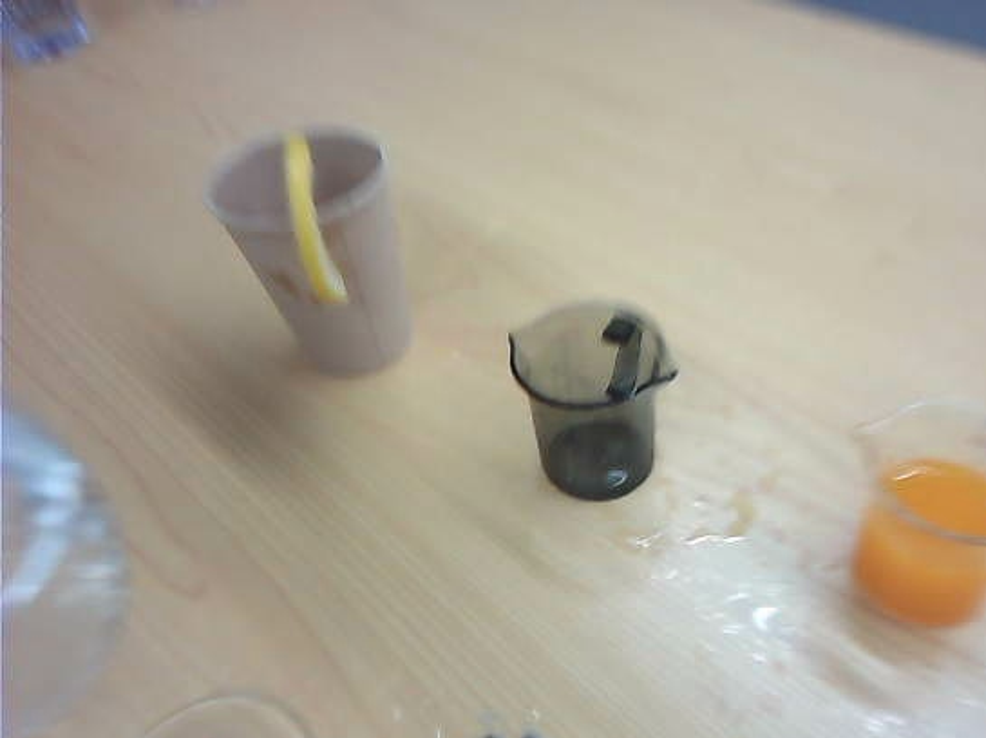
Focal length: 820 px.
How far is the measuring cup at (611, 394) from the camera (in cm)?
32.0
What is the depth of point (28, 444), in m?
0.375
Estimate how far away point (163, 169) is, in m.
0.521
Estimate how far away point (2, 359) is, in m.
0.417
